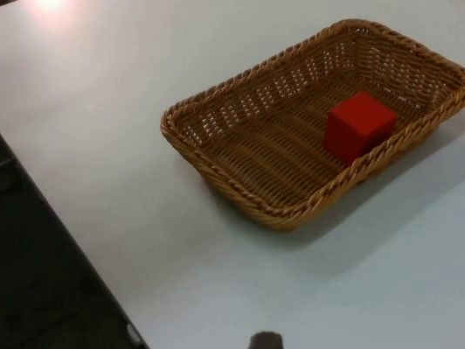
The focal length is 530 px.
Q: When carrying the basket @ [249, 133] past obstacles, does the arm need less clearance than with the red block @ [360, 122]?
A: no
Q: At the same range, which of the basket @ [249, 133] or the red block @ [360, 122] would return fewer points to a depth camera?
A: the red block
